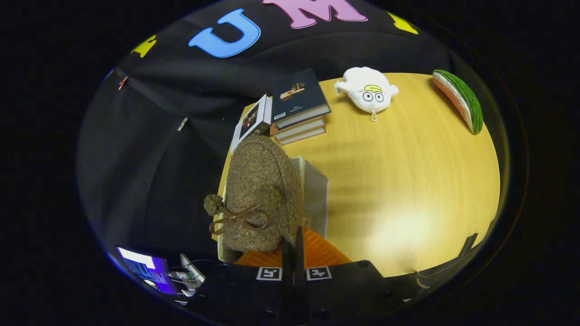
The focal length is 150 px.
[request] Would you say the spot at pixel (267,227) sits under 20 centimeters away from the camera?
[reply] yes
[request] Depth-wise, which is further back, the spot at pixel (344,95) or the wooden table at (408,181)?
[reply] the spot at pixel (344,95)
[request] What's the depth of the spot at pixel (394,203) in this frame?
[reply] 27.9 centimeters
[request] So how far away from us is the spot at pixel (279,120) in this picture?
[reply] 38.3 centimeters
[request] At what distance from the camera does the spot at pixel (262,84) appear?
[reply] 64.4 centimeters
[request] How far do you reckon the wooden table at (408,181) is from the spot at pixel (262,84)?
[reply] 78.2 centimeters
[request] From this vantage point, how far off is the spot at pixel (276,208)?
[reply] 11.4 centimeters
